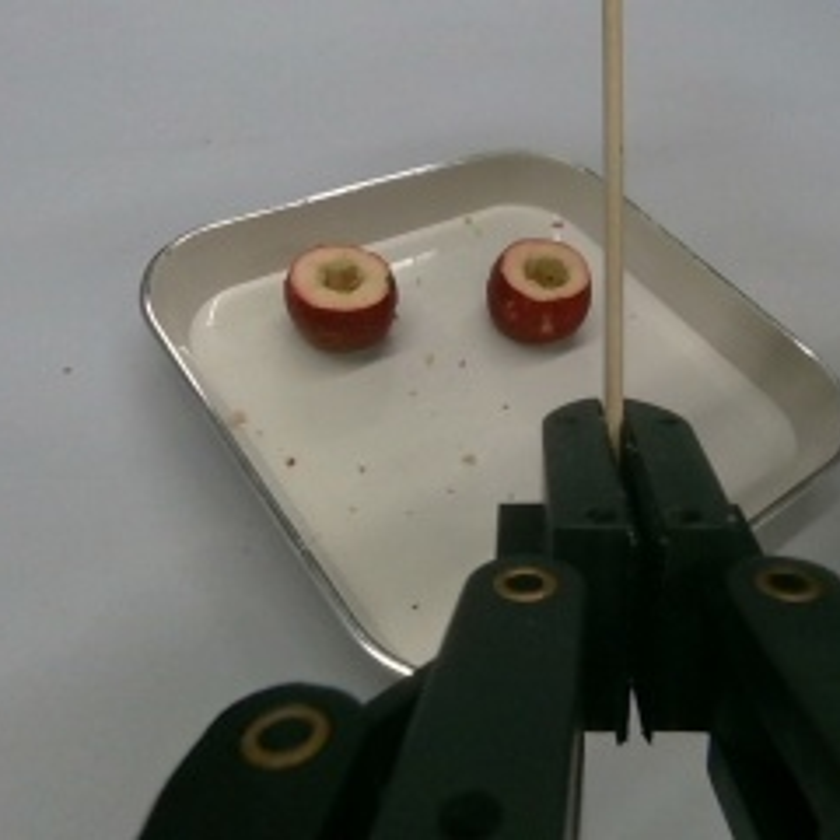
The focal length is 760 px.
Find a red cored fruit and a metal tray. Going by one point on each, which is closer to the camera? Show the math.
Red cored fruit: pixel (540, 271), depth ≈ 22.0 cm
Metal tray: pixel (383, 439), depth ≈ 19.1 cm
Compare the depths: 19.1 < 22.0
Answer: metal tray
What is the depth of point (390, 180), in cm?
23.3
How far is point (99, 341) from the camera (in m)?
0.197
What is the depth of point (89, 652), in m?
0.148
